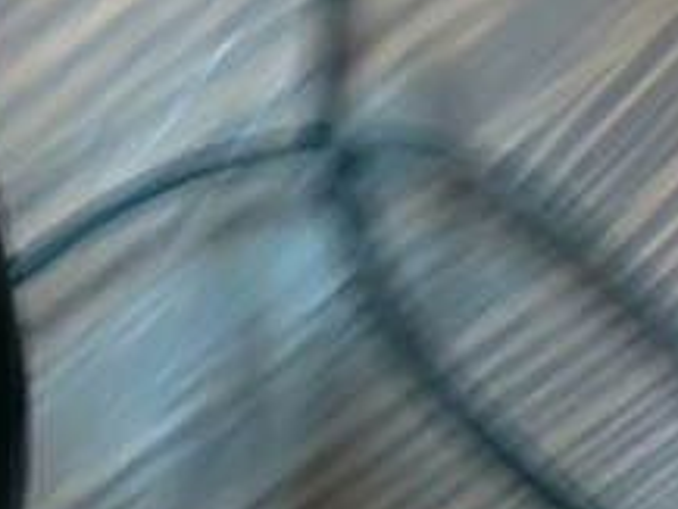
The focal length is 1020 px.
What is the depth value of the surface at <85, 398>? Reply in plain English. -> Looking through the camera, the surface at <85, 398> is about 0.16 m away.
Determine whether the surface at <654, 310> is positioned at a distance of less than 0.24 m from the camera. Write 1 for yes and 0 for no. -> 1
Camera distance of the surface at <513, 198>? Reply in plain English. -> The surface at <513, 198> has a depth from the camera of 0.17 m.
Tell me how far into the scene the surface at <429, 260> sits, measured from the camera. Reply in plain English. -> The camera sees the surface at <429, 260> at a depth of 0.17 m.
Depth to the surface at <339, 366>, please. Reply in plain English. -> In this image, the depth of the surface at <339, 366> is roughly 0.16 m.
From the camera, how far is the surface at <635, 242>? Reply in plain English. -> Along the camera's viewing axis, the surface at <635, 242> is 0.17 m out.
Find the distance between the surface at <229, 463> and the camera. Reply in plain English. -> The surface at <229, 463> sits 0.16 m from the camera.
